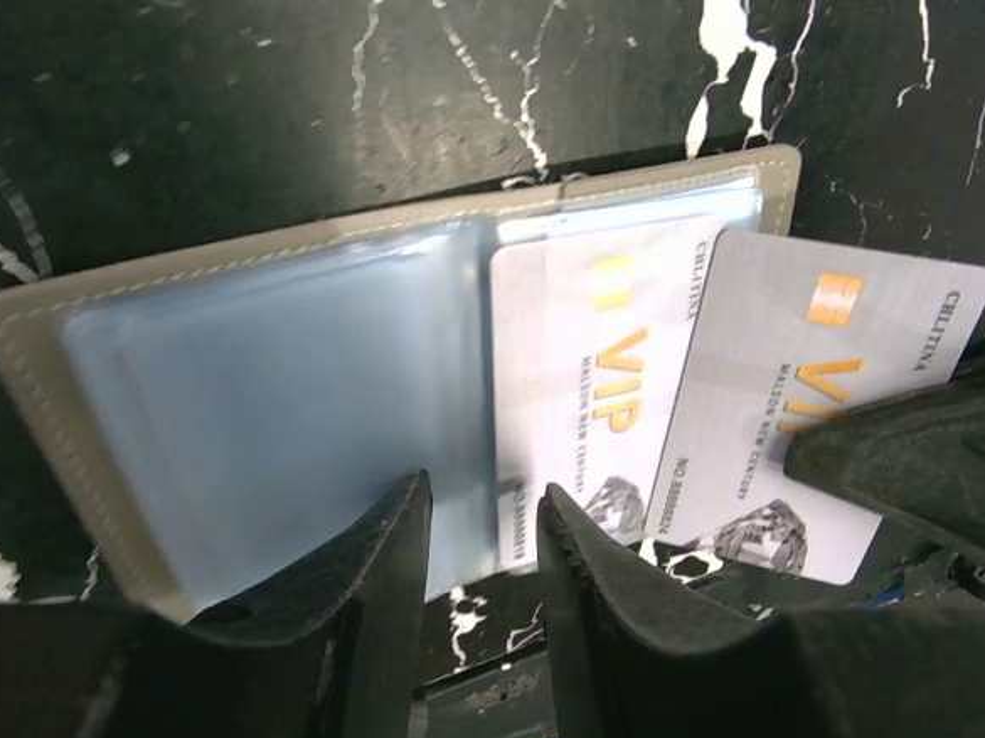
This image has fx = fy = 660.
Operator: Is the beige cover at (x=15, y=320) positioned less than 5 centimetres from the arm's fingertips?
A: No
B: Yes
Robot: A
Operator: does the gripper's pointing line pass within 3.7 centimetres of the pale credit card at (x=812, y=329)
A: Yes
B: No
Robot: B
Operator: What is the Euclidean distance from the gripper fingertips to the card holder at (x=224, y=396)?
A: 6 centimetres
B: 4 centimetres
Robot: A
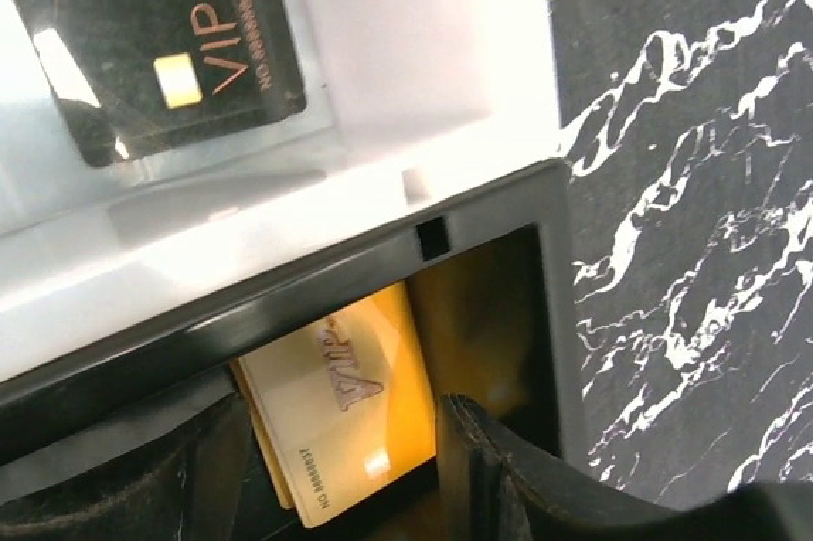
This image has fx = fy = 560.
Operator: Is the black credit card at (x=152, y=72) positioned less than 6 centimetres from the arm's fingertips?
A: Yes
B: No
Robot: B
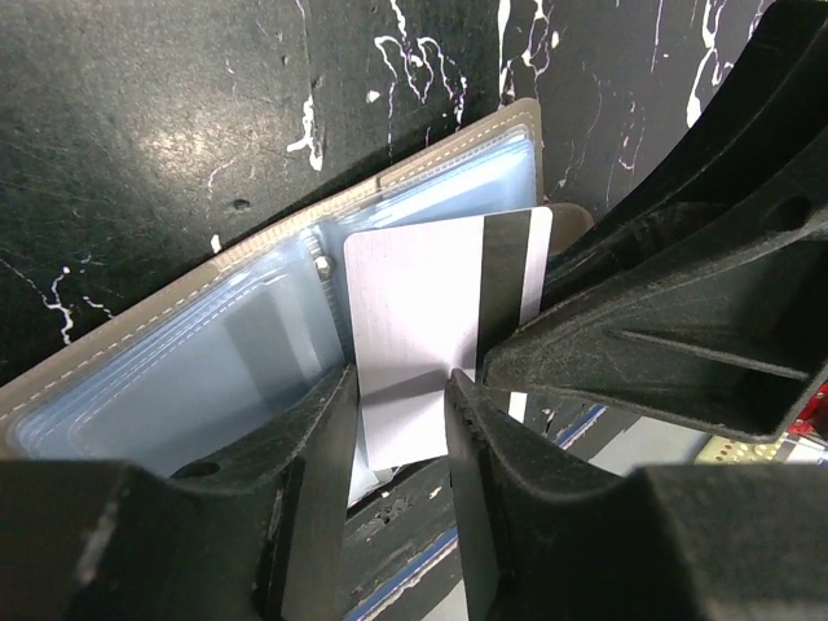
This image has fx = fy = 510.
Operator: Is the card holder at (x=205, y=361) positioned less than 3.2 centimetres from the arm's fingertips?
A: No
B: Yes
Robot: A
